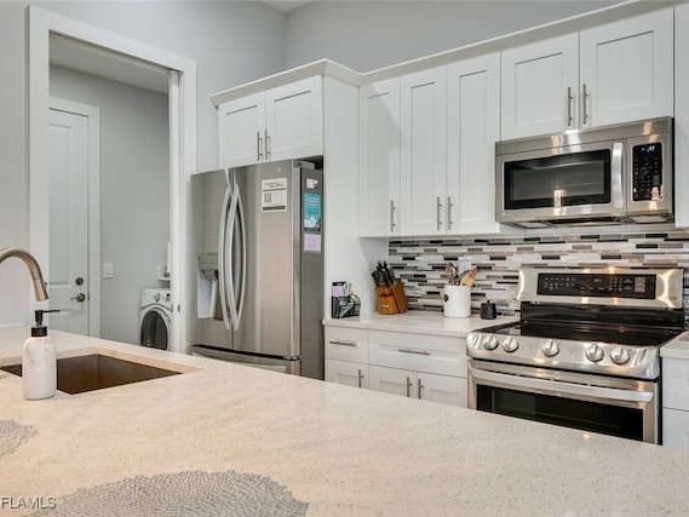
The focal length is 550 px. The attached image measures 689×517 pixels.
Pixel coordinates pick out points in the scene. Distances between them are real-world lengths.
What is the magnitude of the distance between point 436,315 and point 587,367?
3.80 ft

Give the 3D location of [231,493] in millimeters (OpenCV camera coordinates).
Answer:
(-156, 326, 772)

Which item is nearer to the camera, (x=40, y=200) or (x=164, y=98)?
(x=40, y=200)

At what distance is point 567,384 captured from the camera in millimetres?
2089

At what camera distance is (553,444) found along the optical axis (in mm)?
948

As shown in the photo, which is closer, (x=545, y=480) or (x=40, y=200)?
(x=545, y=480)

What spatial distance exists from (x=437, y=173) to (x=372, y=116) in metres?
0.55

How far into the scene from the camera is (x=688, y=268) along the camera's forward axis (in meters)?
2.42

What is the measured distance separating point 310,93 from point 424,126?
25.5 inches

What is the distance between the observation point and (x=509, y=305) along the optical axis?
2.95 metres

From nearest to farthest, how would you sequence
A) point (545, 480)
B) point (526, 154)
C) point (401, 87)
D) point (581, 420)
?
point (545, 480) → point (581, 420) → point (526, 154) → point (401, 87)

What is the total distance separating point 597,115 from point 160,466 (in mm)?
2254

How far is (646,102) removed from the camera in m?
2.26

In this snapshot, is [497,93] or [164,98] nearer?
[497,93]

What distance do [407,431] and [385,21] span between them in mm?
3081

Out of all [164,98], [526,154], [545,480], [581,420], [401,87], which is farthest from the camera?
[164,98]

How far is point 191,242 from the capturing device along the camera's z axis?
336 centimetres

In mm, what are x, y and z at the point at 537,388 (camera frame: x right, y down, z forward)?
(758, 510, 2158)

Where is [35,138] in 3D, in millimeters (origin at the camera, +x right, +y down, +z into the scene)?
(-1474, -573, 2686)

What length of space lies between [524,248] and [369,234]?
0.85 meters

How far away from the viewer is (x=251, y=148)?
3366 mm

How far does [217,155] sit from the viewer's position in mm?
3586

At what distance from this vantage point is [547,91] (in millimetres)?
2514
